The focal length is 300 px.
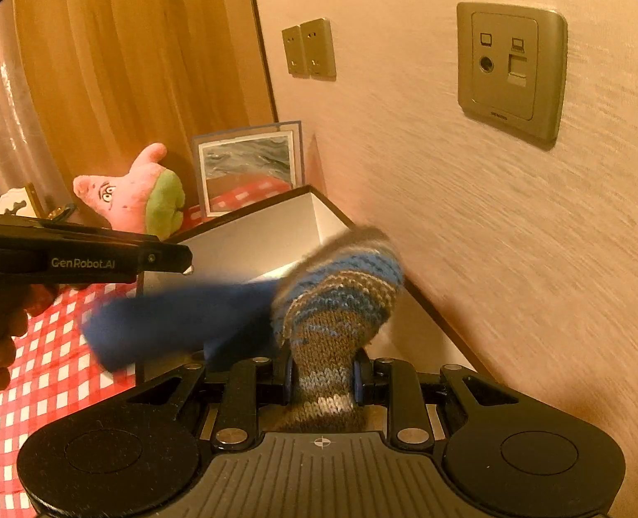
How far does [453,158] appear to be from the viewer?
23.1 centimetres

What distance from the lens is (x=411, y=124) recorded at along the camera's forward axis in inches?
10.36

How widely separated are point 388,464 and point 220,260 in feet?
1.29

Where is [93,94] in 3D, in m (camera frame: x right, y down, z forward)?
(-0.449, -0.334, 0.426)

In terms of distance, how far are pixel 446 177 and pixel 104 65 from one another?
0.64 m

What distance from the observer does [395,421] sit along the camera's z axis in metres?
0.06

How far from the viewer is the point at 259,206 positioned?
15.38 inches

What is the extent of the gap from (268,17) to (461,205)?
51.9cm

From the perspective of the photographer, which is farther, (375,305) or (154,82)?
(154,82)

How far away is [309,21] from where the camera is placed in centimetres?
32.7

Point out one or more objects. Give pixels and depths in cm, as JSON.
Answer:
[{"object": "striped grey-and-blue knitted hat", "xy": [339, 309], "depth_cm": 11.9}]

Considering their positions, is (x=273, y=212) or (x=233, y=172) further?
(x=233, y=172)

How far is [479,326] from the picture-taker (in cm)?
27.3

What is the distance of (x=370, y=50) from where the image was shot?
264 mm

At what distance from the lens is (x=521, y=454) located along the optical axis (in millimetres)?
42

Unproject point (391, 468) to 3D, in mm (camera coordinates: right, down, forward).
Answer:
(13, 38, 46)

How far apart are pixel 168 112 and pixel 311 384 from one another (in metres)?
0.64
